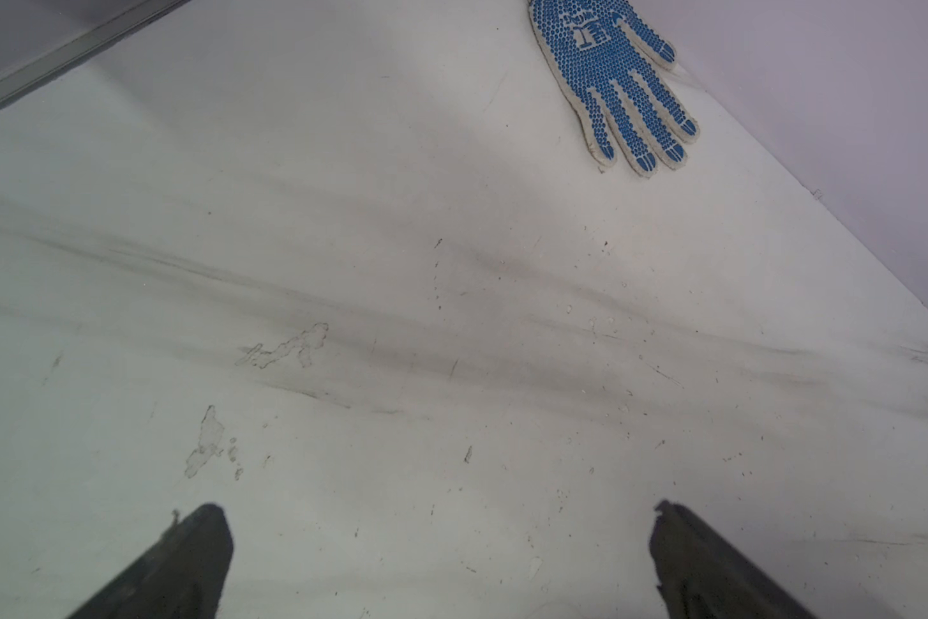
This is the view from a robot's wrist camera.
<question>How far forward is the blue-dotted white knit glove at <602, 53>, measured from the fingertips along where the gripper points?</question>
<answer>About 35.3 cm.</answer>
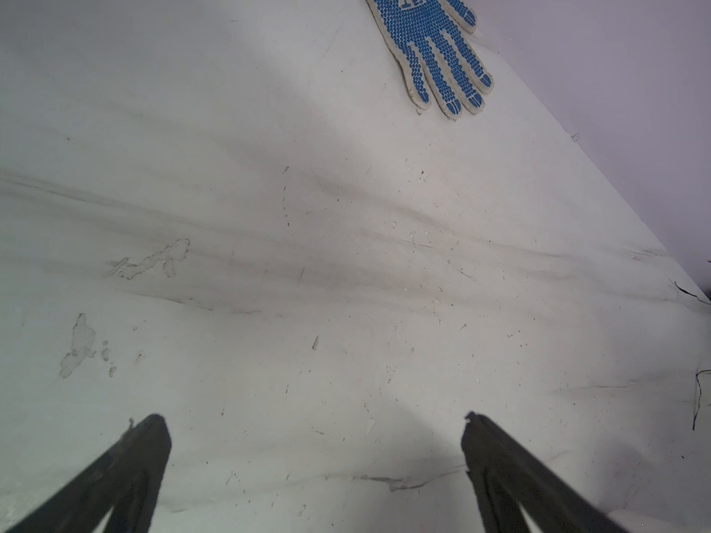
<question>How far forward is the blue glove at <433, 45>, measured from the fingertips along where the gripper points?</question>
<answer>About 30.6 cm.</answer>
